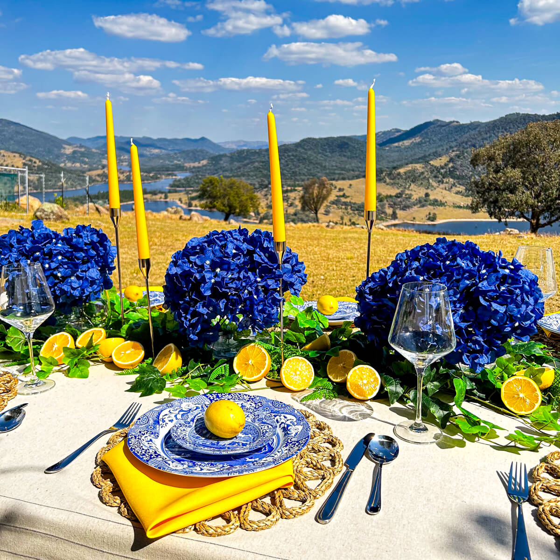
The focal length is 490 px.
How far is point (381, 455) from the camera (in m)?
1.456
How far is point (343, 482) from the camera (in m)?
1.276
